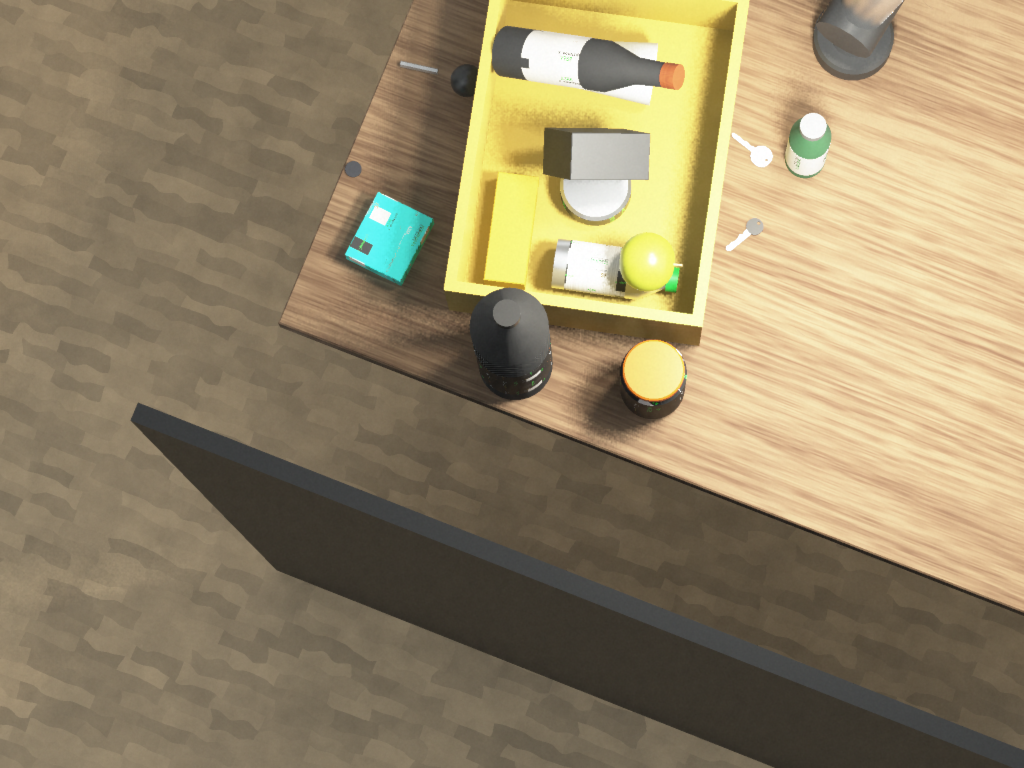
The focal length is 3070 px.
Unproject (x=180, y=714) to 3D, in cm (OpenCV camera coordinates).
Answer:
(-47.8, 47.7, 443.3)

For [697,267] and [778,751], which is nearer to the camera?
[697,267]

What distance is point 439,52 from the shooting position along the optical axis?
3709 mm

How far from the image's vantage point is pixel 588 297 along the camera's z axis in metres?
3.648

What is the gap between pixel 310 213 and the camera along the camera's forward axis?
4553 mm

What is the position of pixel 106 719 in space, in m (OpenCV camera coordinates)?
(-0.585, 0.484, 4.435)

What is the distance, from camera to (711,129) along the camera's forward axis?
367.8cm

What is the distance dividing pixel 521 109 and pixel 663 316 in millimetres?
344

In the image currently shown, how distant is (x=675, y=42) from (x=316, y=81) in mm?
1016

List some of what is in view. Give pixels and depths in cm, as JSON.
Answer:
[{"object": "bottle", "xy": [512, 343], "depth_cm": 337.4}, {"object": "ball", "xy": [464, 80], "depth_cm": 366.1}]

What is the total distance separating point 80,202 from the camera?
4567 millimetres

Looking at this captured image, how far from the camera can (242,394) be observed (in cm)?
451.0

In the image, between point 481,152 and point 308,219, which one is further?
point 308,219

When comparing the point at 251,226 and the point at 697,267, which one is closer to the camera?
the point at 697,267

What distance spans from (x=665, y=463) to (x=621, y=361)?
13.2 cm

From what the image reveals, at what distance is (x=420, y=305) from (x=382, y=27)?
1043mm

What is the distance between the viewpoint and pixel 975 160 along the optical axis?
12.022 ft

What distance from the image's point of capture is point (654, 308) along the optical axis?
3.643 meters
